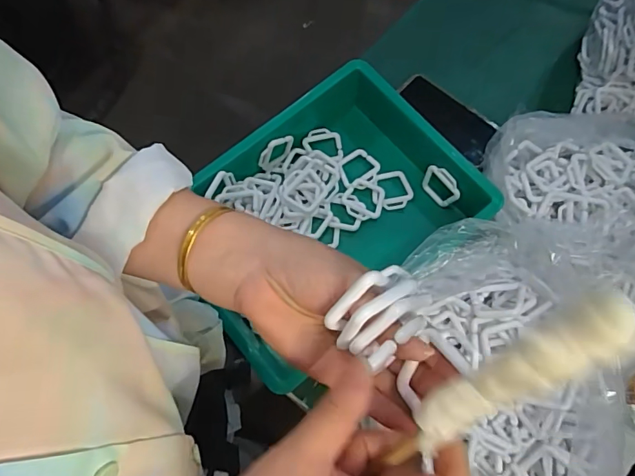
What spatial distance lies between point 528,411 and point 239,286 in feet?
1.124

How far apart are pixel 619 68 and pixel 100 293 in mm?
696

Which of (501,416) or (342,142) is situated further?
(342,142)

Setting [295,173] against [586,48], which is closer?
[295,173]

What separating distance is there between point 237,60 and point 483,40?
1154mm

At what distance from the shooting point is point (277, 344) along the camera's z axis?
0.903ft

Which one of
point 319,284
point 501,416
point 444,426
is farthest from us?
point 501,416

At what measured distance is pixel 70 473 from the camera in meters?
0.177

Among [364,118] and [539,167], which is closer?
[539,167]

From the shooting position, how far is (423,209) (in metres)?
0.600

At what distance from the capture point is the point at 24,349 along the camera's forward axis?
6.42 inches

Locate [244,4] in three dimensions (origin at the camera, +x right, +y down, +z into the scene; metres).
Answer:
(-0.281, -0.903, 1.758)

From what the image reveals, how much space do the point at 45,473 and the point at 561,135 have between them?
0.611m

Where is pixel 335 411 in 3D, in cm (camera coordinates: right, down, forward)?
(0.9, 8.5, 22.2)

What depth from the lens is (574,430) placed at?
0.425 metres

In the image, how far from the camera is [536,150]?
563mm

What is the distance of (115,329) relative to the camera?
20.2 cm

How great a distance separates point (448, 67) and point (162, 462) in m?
0.716

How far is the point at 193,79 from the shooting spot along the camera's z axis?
5.437ft

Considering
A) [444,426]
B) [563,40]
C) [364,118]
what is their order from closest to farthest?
[444,426] → [364,118] → [563,40]

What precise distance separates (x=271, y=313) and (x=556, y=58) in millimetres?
668

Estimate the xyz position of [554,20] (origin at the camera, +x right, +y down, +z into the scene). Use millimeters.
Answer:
(375, -344, 718)

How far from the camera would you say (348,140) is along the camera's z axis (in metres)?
0.633
